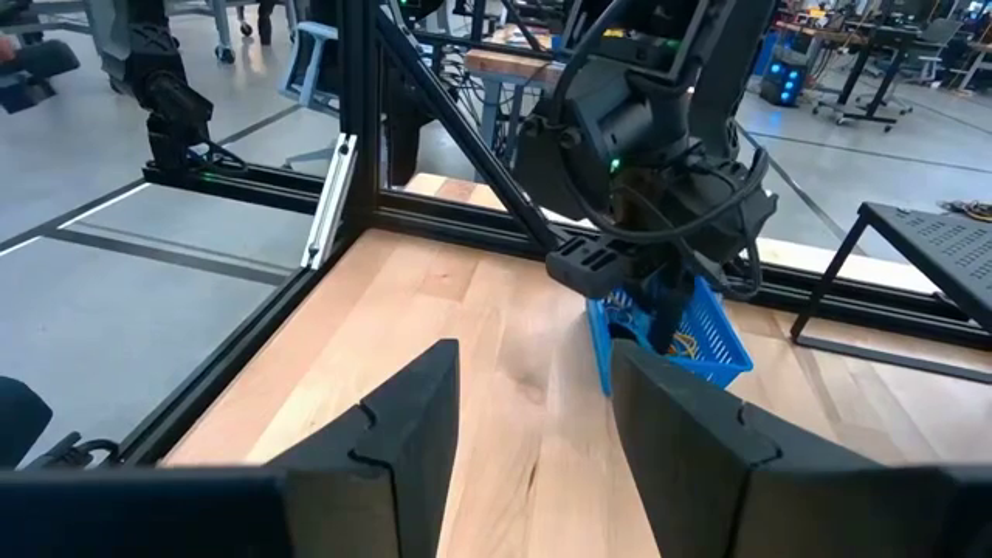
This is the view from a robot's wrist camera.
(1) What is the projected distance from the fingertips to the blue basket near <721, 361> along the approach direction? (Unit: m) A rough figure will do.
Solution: Something like 0.27 metres.
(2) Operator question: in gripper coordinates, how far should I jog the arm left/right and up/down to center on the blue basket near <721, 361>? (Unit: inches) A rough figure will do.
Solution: It's 7 inches right and 6 inches down in the gripper's frame.
